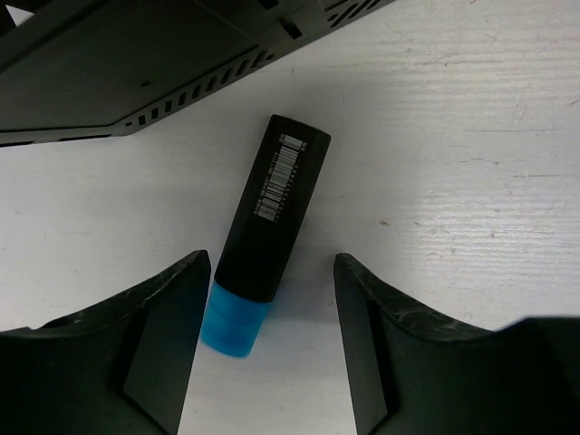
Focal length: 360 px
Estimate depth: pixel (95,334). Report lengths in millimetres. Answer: About 63 mm.
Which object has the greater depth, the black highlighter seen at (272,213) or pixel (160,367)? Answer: It's the black highlighter seen at (272,213).
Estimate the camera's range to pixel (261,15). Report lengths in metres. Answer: It's roughly 0.087 m from the lens.
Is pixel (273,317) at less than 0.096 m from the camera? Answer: No.
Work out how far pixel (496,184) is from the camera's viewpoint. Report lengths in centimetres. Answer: 13.1 cm, roughly.
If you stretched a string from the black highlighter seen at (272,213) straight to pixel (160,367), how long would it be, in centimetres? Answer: Approximately 6.5 cm.
